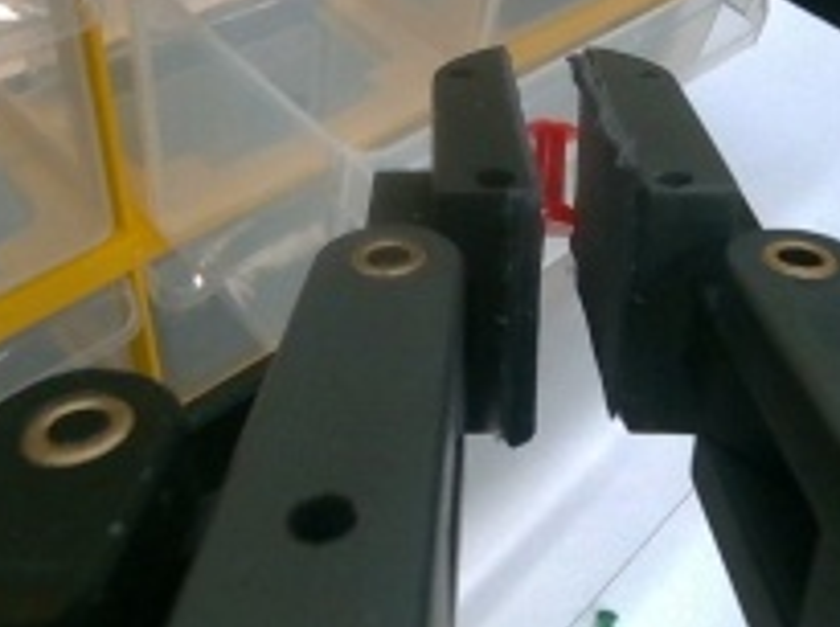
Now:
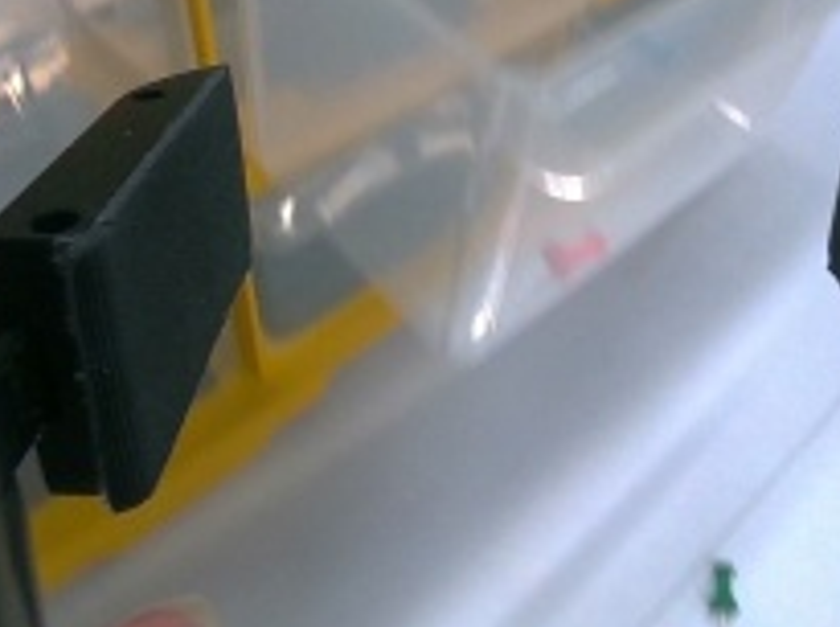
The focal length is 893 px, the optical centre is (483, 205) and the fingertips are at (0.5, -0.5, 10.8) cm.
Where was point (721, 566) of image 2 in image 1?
[604, 612]
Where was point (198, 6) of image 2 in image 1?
[100, 82]
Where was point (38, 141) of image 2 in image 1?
out of view
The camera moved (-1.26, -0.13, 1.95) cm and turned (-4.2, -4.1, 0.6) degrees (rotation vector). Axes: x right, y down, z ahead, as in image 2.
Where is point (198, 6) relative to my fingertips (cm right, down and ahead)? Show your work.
In image 1: (100, 82)
Lens distortion: small, but the point shifts too little to triangulate reliably
Depth by eye ≈ 17.3 cm
Right of the camera = (x - centre x) × depth / focal length = (198 - 483) × 17.3 / 893 = -5.5 cm
Down from the camera = (y - centre y) × depth / focal length = (6 - 205) × 17.3 / 893 = -3.9 cm
Offset = (right, down, depth) - fingertips = (-5.5, -3.9, 17.3) - (0.5, -0.5, 10.8) = (-6.0, -3.4, 6.5) cm
Between the fingers? no
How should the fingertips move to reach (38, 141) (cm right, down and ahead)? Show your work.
In image 1: out of view, so can't triangulate
Depth by eye ≈ 16.7 cm
Right of the camera = (x - centre x) × depth / focal length = (38 - 483) × 16.7 / 893 = -8.3 cm
Down from the camera = (y - centre y) × depth / focal length = (141 - 205) × 16.7 / 893 = -1.2 cm
Offset = (right, down, depth) - fingertips = (-8.3, -1.2, 16.7) - (0.5, -0.5, 10.8) = (-8.8, -0.7, 5.9) cm
Between the fingers? no
